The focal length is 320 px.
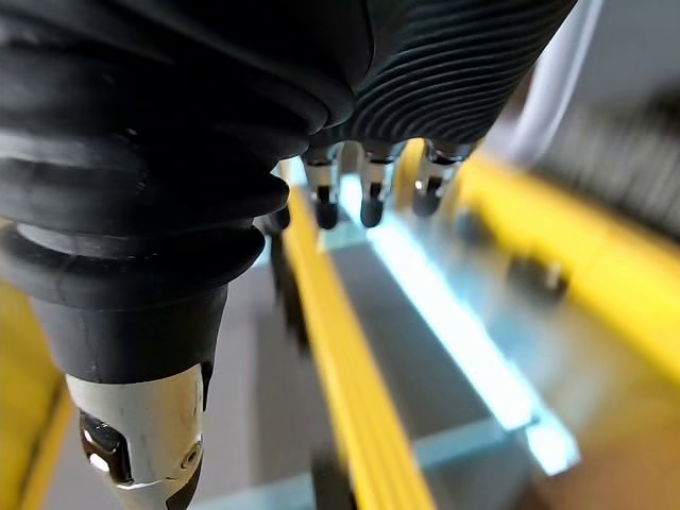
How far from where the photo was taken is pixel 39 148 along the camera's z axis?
0.041 metres

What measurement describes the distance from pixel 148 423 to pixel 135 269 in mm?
41

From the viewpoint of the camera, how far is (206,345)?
78 millimetres

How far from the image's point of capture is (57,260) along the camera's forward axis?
5.2cm

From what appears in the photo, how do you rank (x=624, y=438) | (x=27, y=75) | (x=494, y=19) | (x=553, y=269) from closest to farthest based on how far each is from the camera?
(x=27, y=75), (x=494, y=19), (x=624, y=438), (x=553, y=269)

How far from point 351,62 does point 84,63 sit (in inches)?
1.46

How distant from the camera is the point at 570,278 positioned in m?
0.649

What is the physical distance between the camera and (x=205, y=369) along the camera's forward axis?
8.1cm

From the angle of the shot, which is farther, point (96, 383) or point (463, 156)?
point (463, 156)

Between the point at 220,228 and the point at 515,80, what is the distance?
0.084 m

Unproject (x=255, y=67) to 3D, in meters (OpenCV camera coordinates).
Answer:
(-0.011, -0.029, 0.046)

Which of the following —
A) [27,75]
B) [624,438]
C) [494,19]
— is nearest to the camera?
[27,75]

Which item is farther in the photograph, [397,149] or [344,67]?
[397,149]

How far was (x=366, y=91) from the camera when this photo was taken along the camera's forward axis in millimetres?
79

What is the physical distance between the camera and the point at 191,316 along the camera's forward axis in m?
0.068

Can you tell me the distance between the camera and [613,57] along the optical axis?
31.4 centimetres

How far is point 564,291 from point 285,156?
2.534 ft

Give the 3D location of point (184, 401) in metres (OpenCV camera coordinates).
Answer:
(-0.036, 0.032, 0.077)

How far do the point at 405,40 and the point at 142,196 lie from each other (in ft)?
0.188

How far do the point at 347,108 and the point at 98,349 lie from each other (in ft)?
0.220

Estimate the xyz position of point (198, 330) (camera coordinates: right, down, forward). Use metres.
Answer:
(-0.030, 0.014, 0.072)

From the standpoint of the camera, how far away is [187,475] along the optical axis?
0.284 feet

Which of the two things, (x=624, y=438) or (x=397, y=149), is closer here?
(x=397, y=149)
